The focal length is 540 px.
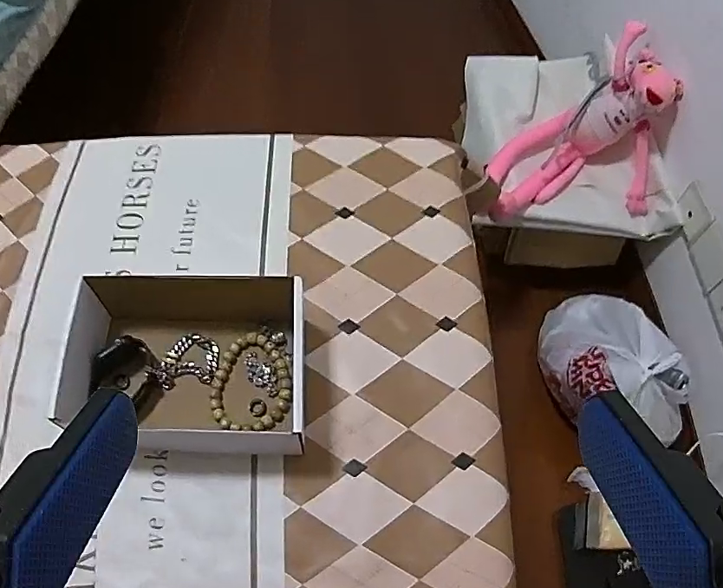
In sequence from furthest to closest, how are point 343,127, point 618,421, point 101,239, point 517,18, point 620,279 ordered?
point 517,18, point 343,127, point 620,279, point 101,239, point 618,421

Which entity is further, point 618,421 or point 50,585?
point 618,421

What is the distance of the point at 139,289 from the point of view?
1.312 ft

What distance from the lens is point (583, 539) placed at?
2.441 ft

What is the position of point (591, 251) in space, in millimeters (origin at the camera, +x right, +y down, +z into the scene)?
(416, -69, 904)

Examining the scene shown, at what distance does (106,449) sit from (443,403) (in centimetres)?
35.0

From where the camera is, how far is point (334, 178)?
532 millimetres

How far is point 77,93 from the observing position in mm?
1225

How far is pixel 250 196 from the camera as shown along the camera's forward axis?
0.517 m

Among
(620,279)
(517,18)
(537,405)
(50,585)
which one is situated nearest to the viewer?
(50,585)

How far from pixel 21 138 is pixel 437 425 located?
4.198 feet

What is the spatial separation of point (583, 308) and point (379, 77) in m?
0.805

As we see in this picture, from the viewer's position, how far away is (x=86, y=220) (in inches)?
19.35

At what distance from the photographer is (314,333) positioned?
1.472 ft

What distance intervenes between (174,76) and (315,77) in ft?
1.243

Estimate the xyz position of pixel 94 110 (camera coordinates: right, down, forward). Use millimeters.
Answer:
(-689, -458, 1195)

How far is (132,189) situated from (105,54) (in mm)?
1106

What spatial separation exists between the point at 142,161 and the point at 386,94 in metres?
0.870

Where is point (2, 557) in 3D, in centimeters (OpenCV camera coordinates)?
(-5.4, 4.2, 6.1)

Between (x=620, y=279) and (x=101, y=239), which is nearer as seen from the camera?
(x=101, y=239)

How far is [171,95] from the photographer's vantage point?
4.036 feet

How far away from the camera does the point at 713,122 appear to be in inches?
26.51

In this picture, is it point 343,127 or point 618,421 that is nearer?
point 618,421
